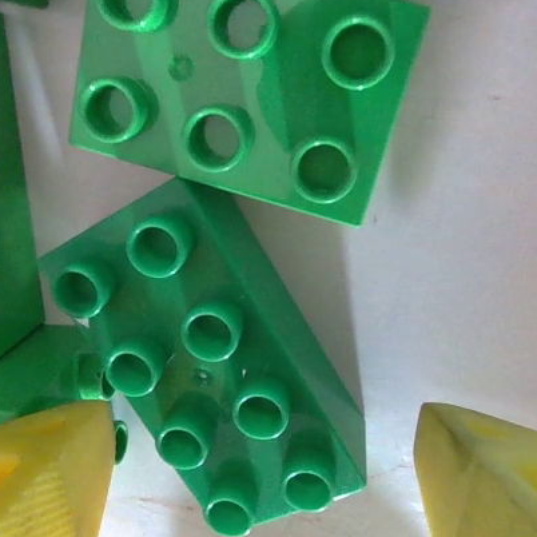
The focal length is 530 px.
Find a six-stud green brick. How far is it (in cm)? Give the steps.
Position in the image: (249, 80)
Edges: (84, 30), (396, 118)
Size in the image = √((396 - 84)² + (118 - 30)²) = 324 px
Real size ≈ 4.6 cm
Distance = focal length · real size / size in the image = 530 · 4.6 / 324 = 7.5 cm
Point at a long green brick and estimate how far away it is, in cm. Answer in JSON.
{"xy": [214, 360], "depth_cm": 8.3}
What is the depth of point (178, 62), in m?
0.073
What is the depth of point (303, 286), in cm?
10.3
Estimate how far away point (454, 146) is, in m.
0.091
